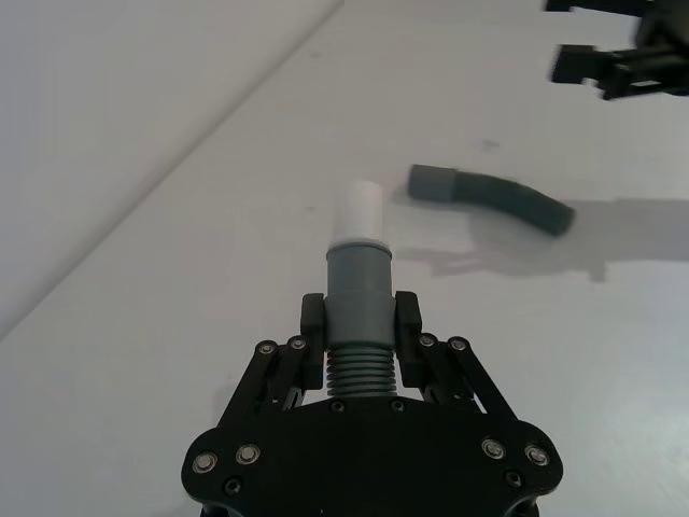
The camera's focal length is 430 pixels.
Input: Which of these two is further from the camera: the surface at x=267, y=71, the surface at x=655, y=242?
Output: The surface at x=267, y=71.
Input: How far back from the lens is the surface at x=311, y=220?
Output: Approx. 34.5 cm.
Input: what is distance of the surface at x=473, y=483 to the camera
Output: Approx. 8.9 cm.
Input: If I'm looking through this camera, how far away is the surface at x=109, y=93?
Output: Approx. 30.6 cm.
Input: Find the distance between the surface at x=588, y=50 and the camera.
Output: Approx. 21.3 cm.
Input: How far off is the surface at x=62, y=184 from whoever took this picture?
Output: Approx. 29.9 cm.
